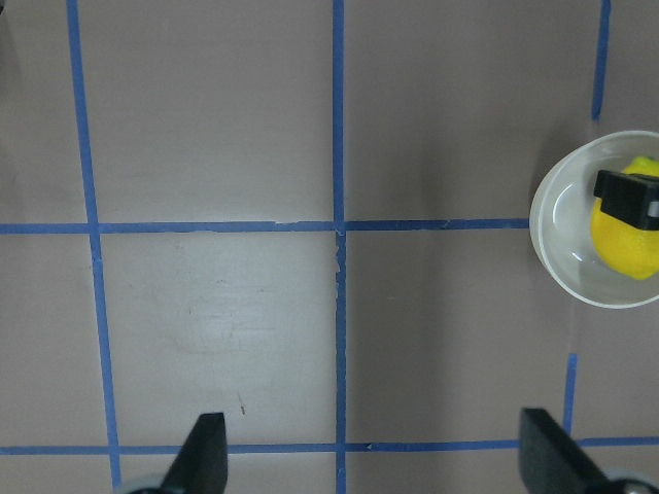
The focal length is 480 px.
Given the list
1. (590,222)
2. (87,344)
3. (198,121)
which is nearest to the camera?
(590,222)

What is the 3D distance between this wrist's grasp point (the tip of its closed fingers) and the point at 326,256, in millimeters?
318

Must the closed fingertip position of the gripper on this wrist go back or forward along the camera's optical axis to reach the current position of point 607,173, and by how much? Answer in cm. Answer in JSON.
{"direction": "forward", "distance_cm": 17.8}

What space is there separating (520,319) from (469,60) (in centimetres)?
26.0

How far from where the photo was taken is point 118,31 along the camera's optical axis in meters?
0.433

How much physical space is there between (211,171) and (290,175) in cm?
7.6

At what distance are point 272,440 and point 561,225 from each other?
0.368 m

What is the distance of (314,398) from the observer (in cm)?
50.1

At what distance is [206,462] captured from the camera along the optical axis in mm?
125

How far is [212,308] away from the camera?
0.483 meters

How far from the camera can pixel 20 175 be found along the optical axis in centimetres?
45.6

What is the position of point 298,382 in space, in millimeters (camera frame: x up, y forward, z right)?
(-139, 498, -36)

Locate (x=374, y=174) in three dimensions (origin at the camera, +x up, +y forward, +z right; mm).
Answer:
(72, 460, 41)

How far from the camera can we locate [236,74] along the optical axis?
0.442m

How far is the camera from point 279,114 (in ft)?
1.473

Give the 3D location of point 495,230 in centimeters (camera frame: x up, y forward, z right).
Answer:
(1.9, 47.2, 16.2)

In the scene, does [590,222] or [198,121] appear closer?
[590,222]

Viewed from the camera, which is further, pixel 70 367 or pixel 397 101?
pixel 70 367

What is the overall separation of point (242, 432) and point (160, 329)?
140mm

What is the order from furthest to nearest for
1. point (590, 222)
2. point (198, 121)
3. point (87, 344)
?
1. point (87, 344)
2. point (198, 121)
3. point (590, 222)

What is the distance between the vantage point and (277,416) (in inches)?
19.85

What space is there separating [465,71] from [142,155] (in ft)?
1.031

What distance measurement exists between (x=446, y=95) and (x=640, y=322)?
309mm

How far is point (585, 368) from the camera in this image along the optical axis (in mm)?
499

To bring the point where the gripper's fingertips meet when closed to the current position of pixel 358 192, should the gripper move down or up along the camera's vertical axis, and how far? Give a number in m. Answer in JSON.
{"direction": "up", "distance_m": 0.112}

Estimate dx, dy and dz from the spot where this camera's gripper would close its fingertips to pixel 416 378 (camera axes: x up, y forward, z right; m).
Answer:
(-0.078, 0.338, 0.075)

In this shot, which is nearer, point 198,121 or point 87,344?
point 198,121
